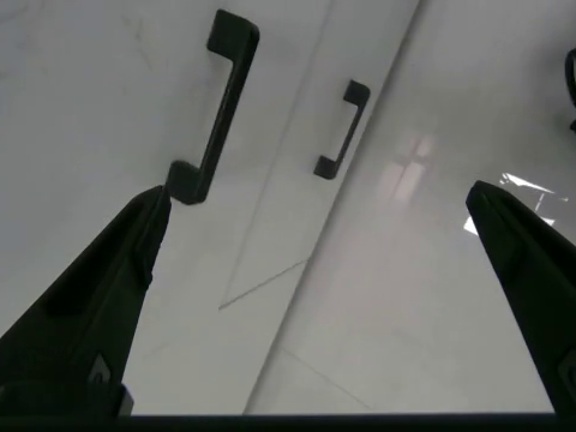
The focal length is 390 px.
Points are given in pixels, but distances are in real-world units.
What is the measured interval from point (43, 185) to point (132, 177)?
1.60 inches

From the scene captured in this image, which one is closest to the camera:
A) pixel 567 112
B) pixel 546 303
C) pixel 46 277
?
pixel 546 303

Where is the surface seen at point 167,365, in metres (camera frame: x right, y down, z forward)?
(-0.097, 0.122, 0.322)

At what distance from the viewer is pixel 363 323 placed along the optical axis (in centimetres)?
63.4

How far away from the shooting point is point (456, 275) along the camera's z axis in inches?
22.01

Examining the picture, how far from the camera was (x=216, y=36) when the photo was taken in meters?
0.194

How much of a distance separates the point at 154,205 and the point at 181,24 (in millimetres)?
98

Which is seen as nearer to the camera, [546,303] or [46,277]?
[546,303]

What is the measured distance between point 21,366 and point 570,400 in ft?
0.369

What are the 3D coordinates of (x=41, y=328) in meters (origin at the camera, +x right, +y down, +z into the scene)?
(-0.048, 0.022, 0.077)

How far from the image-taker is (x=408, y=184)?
1.879 ft

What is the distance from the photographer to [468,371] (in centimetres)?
56.9

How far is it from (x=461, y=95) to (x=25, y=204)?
1.719 ft

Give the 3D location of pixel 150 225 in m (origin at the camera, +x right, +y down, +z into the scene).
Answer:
(-0.038, 0.003, 0.111)

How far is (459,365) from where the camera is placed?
57.4 centimetres

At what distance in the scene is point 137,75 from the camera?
6.58 inches

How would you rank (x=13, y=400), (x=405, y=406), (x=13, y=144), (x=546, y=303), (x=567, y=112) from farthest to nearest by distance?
(x=405, y=406), (x=567, y=112), (x=13, y=144), (x=546, y=303), (x=13, y=400)

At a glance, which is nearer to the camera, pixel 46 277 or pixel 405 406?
pixel 46 277

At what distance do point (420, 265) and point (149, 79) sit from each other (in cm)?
50.0

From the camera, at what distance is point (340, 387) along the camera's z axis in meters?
0.669

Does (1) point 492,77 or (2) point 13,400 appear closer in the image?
(2) point 13,400

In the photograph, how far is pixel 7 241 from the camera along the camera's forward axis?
0.156 metres

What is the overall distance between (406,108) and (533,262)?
50.0cm
